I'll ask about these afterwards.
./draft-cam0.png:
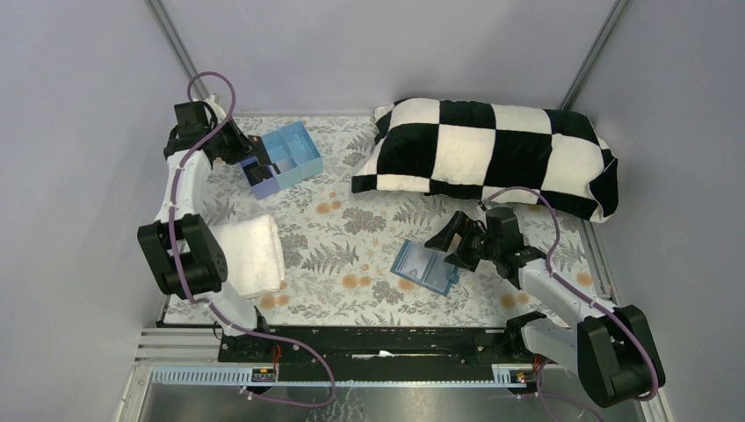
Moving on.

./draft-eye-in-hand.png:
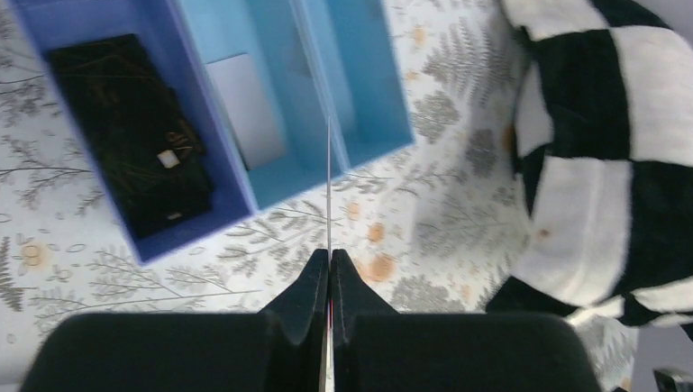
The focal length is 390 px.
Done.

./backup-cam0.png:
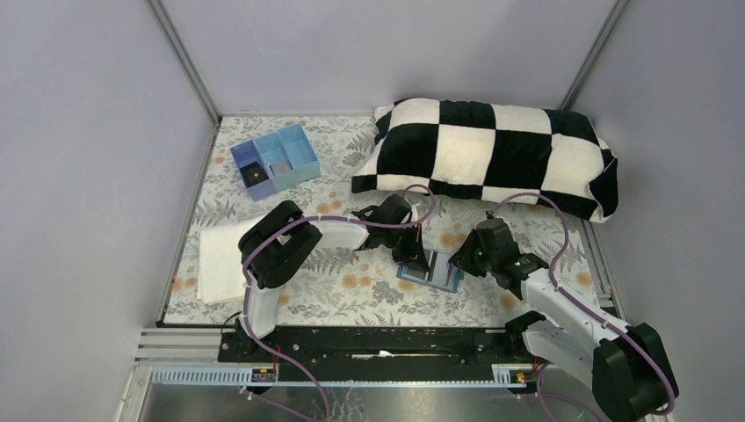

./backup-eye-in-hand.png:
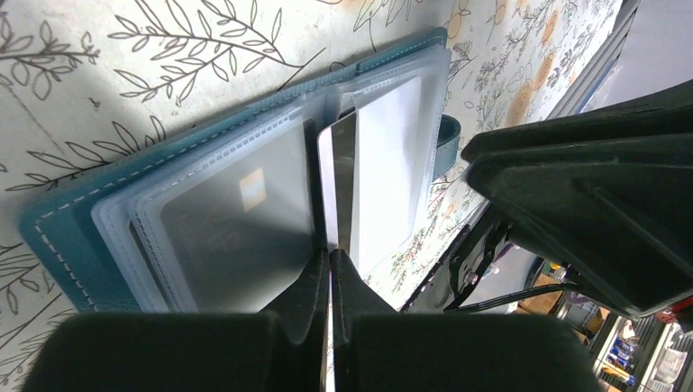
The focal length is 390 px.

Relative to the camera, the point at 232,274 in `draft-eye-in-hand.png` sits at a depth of 31.8 cm.
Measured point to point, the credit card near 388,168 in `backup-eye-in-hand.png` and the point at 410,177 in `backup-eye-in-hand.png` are 2.3 cm apart.
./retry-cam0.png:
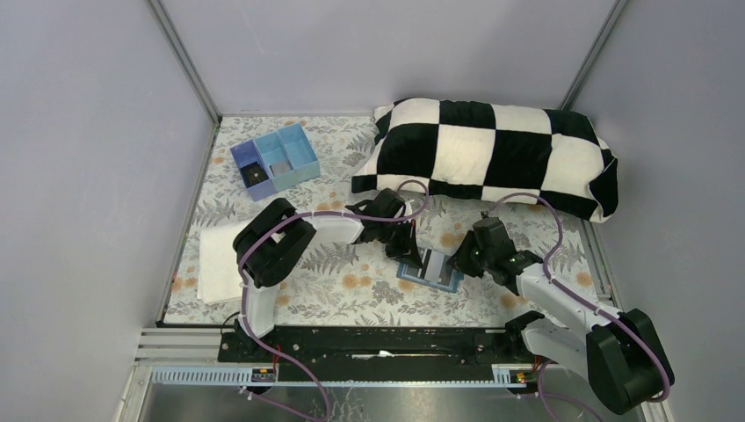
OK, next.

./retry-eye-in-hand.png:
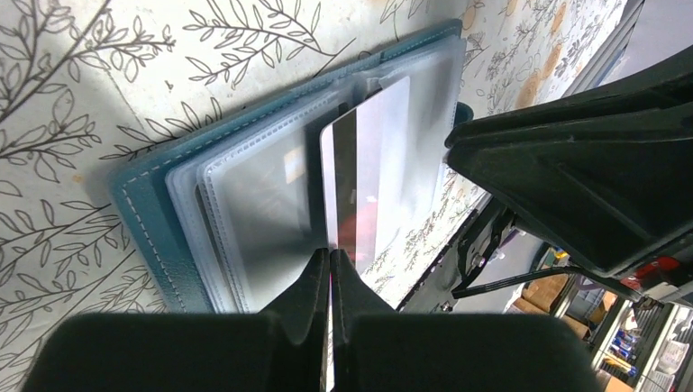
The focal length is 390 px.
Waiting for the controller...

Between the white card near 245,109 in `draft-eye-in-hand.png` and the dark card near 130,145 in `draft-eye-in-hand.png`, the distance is 9.0 cm.
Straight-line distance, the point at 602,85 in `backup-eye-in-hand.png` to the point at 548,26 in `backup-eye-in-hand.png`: 29.5 cm.
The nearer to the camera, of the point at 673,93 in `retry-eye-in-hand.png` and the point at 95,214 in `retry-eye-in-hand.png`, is the point at 95,214 in `retry-eye-in-hand.png`.
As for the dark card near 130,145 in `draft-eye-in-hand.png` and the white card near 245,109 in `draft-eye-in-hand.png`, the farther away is the white card.
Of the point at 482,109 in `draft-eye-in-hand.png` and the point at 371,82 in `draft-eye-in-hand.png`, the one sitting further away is the point at 482,109 in `draft-eye-in-hand.png`.
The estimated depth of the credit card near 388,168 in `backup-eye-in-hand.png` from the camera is 15.7 cm.
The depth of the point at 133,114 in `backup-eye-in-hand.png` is 8.5 cm.
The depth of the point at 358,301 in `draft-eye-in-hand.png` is 9.1 cm.
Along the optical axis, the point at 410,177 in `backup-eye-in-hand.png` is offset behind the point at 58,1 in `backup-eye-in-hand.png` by 10.8 cm.
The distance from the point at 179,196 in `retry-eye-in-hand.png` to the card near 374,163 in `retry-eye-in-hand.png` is 7.6 cm.
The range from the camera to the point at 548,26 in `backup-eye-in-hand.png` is 26.8 cm.
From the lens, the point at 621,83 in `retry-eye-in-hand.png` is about 15.4 cm away.
